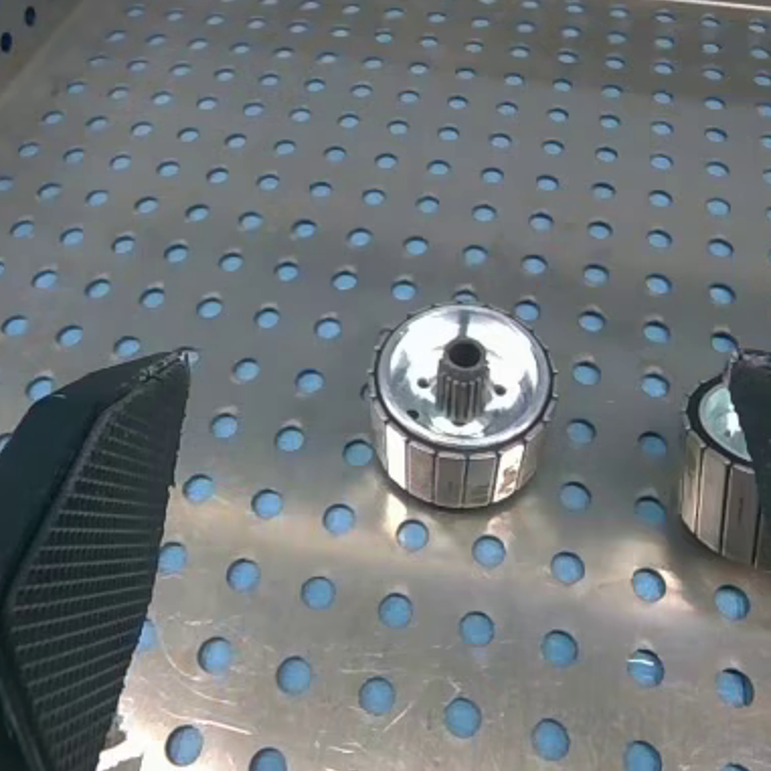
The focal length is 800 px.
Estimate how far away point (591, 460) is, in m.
0.192
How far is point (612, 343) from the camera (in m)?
0.215
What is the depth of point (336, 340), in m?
0.218
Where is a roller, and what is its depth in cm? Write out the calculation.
Position in the image: (460, 405)
Edge pixels: (462, 304), (462, 506)
Span in pixels = 506 - 304 = 202 px
Real span ≈ 4.7 cm
Distance from the camera = focal length * real span / span in pixels = 800 * 4.7 / 202 = 18.6 cm
